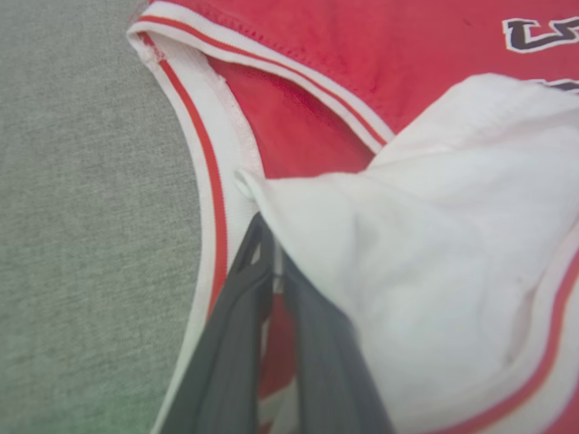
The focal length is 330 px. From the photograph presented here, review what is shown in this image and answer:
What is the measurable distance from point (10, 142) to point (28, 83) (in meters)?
0.036

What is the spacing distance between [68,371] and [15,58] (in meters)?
0.154

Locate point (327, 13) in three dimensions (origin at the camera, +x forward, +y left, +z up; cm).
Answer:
(15.0, -1.8, 9.6)

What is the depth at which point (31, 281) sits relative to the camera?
103mm

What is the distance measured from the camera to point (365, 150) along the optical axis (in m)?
0.120

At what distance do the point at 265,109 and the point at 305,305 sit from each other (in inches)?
3.35

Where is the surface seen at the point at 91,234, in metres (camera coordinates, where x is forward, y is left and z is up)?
(0.109, 0.065, -0.006)

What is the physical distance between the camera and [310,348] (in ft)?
0.212

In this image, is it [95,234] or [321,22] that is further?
[321,22]

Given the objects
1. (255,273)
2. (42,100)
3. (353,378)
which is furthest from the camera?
(42,100)

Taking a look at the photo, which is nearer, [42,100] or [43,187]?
[43,187]

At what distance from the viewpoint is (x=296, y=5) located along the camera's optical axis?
153 mm

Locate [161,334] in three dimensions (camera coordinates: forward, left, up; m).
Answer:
(0.096, 0.036, -0.033)

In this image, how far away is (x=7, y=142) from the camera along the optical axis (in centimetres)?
12.8

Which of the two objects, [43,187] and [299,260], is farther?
[43,187]

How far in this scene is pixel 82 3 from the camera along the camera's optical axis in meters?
0.178

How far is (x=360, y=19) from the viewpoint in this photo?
14.9 cm

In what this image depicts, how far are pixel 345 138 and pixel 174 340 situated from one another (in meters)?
0.088

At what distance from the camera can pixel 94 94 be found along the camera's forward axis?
13.8cm

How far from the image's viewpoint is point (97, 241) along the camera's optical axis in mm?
108

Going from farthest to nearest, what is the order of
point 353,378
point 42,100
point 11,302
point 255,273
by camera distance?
point 42,100
point 11,302
point 255,273
point 353,378

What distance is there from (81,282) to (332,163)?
0.089m

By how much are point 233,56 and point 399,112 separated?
2.75 inches
